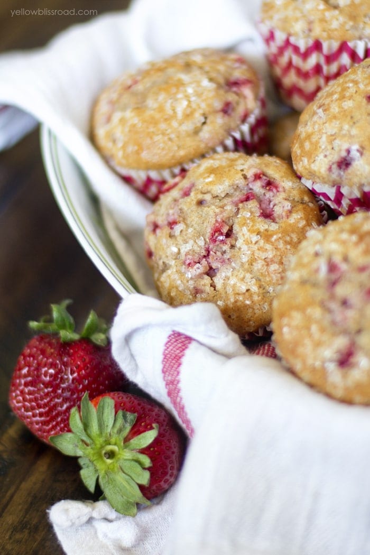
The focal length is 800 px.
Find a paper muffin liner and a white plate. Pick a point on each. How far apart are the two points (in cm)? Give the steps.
Paper muffin liner: pixel (233, 143), depth ≈ 32.7 cm
White plate: pixel (83, 212), depth ≈ 34.0 cm
Offset across the image ≈ 6.8 cm
Depth offset = 34.0 − 32.7 = 1.3 cm
Straight-line distance = √(offset across the image² + depth offset²) = √(6.8² + 1.3²) = 6.9 cm
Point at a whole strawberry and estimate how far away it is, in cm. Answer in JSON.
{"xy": [61, 371], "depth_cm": 30.1}
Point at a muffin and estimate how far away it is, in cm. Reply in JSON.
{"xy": [230, 236], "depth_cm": 29.2}
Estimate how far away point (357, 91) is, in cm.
27.7
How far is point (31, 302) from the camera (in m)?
0.350
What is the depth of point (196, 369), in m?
0.267
